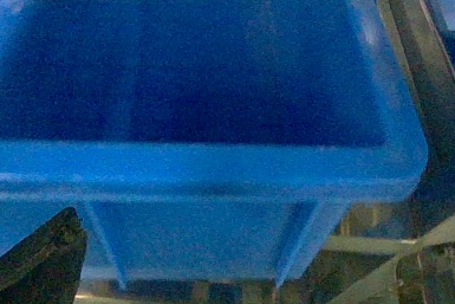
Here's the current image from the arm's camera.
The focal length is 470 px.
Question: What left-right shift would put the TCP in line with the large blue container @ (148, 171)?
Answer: I need to move sideways to line up with the large blue container @ (148, 171), and the move is 42 millimetres left.

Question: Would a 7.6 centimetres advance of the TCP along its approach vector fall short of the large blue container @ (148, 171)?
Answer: no

